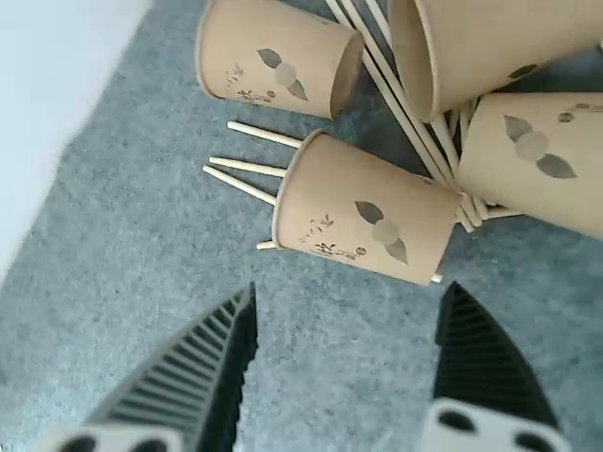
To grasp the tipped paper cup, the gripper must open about six centimetres.
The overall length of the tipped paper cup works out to nine centimetres.
